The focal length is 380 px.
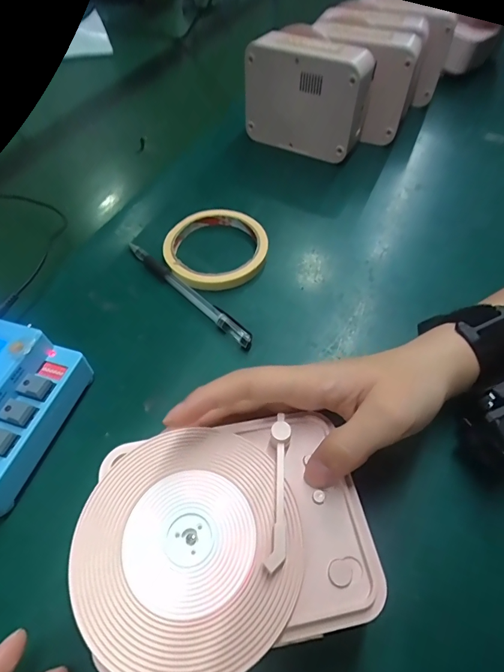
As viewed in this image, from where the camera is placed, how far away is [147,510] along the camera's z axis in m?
0.176

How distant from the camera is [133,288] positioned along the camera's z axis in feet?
1.063

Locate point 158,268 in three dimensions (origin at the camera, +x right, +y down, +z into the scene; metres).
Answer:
(-0.081, -0.058, 0.329)

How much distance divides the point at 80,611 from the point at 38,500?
101 millimetres

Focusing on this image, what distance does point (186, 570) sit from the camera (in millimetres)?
164

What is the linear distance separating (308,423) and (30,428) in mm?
162

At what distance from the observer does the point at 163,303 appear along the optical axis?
0.312 m

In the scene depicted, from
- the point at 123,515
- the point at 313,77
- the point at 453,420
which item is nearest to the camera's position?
the point at 123,515

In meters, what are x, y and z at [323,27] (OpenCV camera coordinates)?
(0.076, -0.329, 0.407)

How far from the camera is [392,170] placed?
433 millimetres

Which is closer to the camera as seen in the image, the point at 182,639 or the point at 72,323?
the point at 182,639

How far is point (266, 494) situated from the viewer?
18.3 centimetres

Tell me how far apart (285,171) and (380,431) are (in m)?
0.356

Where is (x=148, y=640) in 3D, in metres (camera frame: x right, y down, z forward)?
(-0.041, 0.120, 0.150)

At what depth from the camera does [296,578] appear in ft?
0.538

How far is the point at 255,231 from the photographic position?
0.354 metres

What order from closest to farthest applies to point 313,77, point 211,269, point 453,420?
point 453,420 < point 211,269 < point 313,77

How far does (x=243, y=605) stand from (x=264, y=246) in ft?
0.850

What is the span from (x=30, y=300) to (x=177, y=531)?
251mm

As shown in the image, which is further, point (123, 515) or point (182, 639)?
point (123, 515)

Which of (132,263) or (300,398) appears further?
(132,263)

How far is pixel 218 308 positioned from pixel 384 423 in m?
0.169

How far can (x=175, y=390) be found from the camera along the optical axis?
268 mm
